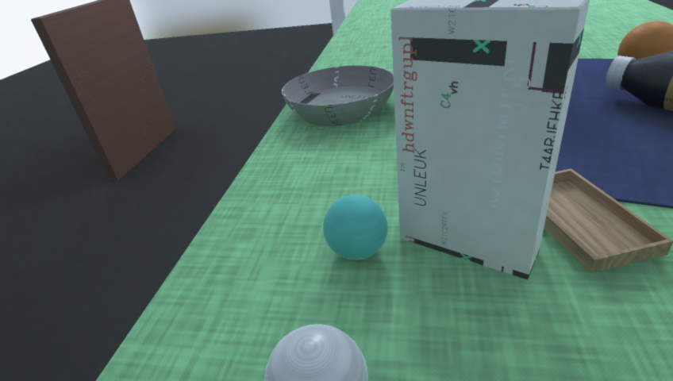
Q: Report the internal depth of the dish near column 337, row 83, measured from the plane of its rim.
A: 0.022 m
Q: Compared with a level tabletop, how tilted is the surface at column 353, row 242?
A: 78 degrees
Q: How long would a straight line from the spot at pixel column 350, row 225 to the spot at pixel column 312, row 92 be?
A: 0.304 m
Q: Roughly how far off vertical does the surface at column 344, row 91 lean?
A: 90 degrees
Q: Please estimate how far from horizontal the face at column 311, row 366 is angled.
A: 23 degrees
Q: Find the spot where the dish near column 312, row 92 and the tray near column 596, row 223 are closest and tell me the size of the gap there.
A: 0.171 m
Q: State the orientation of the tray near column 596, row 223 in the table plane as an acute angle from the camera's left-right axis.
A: 79 degrees
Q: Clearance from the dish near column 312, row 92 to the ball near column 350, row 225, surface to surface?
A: 0.163 m
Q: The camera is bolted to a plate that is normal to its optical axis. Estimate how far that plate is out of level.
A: 57 degrees
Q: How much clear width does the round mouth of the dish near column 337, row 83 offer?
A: 0.123 m
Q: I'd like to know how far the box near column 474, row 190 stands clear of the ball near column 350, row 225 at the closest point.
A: 0.009 m
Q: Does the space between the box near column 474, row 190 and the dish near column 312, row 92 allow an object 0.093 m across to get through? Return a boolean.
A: true
